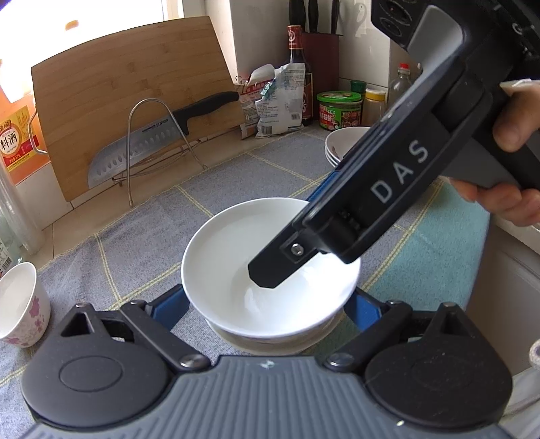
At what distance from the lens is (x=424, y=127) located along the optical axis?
0.052m

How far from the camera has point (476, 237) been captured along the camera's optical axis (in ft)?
0.808

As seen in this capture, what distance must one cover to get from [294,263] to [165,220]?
10.40 inches

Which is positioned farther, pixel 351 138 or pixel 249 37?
pixel 249 37

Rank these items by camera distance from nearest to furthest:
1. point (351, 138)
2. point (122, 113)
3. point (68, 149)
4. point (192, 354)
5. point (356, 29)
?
point (192, 354), point (68, 149), point (122, 113), point (351, 138), point (356, 29)

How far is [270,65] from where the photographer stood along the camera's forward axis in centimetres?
47.8

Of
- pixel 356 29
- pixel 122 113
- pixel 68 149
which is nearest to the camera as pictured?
pixel 68 149

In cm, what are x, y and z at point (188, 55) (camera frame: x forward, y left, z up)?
(35.3, 14.0, 30.4)

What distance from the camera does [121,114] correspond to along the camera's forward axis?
0.312 metres

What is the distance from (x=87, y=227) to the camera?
324 millimetres

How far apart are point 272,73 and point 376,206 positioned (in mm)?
530

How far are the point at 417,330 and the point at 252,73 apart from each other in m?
0.559

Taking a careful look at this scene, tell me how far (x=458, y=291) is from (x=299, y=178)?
0.868 ft

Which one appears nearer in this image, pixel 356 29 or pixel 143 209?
pixel 143 209

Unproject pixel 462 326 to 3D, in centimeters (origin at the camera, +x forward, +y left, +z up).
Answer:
(6.6, -7.2, -3.7)

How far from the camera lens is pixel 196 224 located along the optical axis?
1.002 feet

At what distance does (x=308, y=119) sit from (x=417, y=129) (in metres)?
0.527

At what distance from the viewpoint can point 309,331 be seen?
4.54 inches

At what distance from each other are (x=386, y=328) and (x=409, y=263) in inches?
7.63

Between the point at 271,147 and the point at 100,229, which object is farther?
the point at 271,147

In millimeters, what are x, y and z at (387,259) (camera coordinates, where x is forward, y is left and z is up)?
(241, -126, -34)

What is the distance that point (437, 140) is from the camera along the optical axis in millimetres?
52

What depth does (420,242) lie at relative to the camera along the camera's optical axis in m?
0.254
